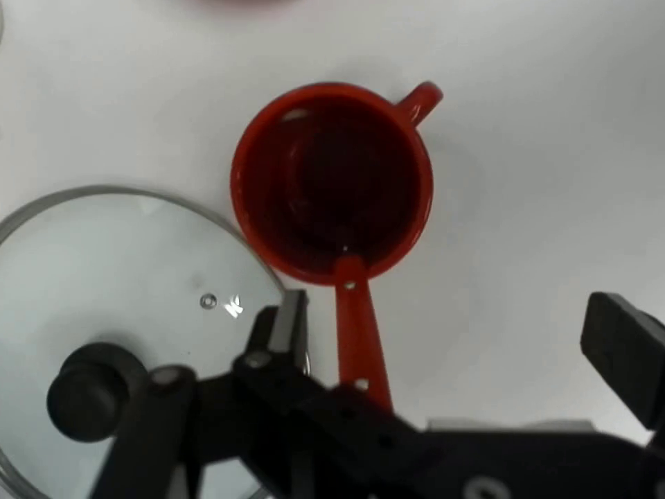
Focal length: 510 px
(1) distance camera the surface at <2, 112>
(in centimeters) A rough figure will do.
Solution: 33 cm
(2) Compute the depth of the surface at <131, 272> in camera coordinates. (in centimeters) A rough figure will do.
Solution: 33 cm
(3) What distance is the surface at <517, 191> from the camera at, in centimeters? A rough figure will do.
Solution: 30 cm
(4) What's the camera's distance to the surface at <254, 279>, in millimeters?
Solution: 324 mm
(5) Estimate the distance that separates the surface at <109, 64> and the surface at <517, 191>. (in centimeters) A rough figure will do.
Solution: 26 cm
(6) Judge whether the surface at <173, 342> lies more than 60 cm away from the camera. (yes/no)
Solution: no
